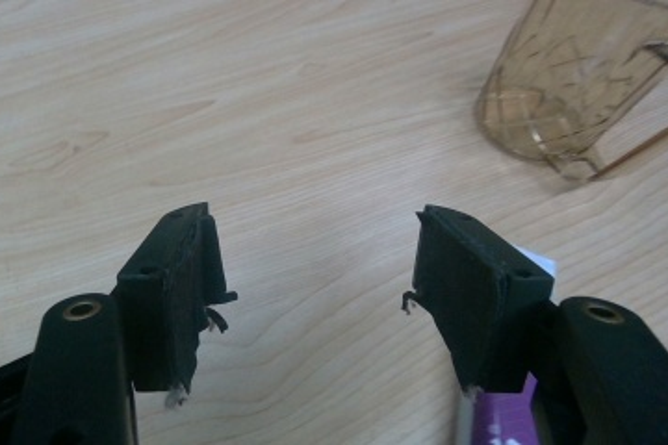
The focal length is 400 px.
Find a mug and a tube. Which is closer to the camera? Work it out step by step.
Mug: at (576, 84), depth ~ 20.2 cm
Tube: at (505, 421), depth ~ 15.2 cm
Compare the depths: 15.2 < 20.2
Closer: tube
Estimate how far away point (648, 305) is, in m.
0.200
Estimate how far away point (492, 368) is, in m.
0.075
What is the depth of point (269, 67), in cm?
29.1
